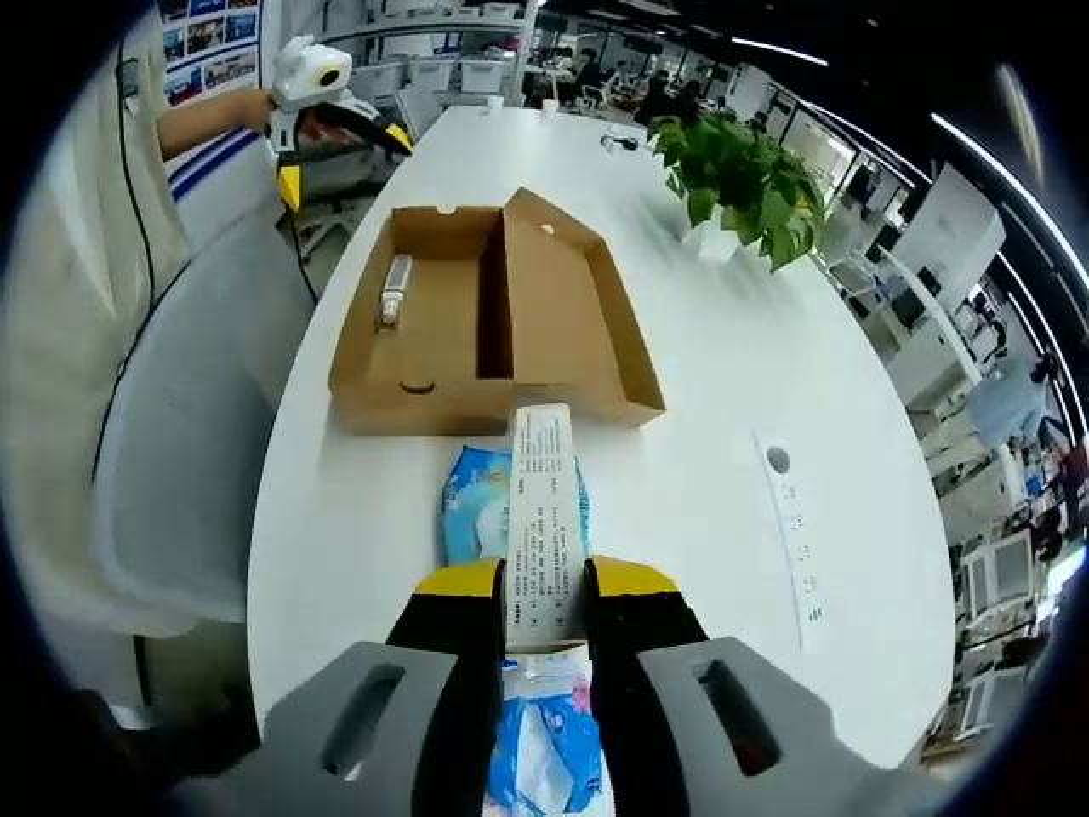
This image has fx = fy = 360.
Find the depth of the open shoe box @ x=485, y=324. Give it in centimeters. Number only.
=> 42.0
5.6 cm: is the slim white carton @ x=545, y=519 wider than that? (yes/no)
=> No
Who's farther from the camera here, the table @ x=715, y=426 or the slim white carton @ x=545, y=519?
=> table
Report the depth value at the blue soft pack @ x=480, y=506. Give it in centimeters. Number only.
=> 26.7
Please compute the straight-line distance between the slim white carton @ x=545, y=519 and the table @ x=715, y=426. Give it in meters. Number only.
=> 0.342
